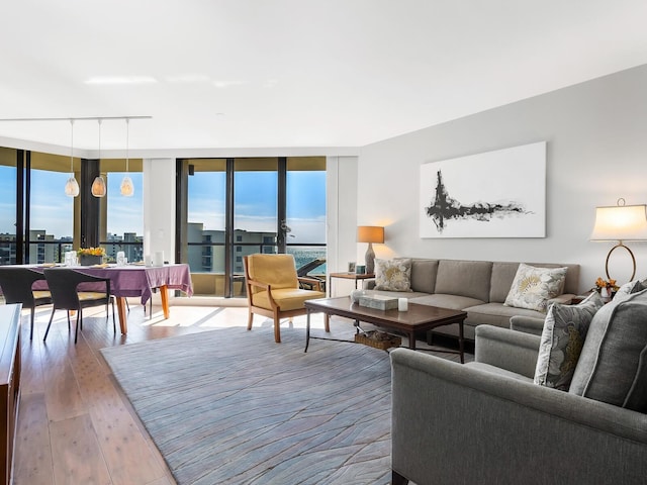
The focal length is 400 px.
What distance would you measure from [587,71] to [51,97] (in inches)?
200

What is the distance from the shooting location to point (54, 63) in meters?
3.28

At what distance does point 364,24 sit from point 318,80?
1.00 metres

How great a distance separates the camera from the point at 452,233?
15.6 ft

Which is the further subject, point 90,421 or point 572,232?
point 572,232

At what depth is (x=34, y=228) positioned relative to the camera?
619cm

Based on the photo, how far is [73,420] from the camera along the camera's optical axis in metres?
2.30

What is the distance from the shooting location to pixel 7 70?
343cm

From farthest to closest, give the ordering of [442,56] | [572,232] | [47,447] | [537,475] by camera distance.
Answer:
[572,232], [442,56], [47,447], [537,475]

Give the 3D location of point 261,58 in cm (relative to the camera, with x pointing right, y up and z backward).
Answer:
(-49, 146, -317)

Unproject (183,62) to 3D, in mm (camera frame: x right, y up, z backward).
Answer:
(-1140, 1469, -3256)

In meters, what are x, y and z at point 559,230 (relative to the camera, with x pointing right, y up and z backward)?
(2.27, 0.11, -3.84)

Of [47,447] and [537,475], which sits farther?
[47,447]

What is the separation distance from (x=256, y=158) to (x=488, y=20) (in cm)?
449

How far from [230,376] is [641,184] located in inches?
144

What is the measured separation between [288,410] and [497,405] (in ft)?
4.84

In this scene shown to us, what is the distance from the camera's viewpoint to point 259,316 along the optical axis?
5402 millimetres

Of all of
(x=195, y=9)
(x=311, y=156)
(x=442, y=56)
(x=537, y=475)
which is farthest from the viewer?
(x=311, y=156)

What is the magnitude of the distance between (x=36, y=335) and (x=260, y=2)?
13.0 ft

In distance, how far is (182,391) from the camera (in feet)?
8.95

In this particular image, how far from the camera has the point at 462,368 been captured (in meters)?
1.39

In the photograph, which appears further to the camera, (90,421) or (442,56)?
(442,56)

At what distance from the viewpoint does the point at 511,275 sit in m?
3.97
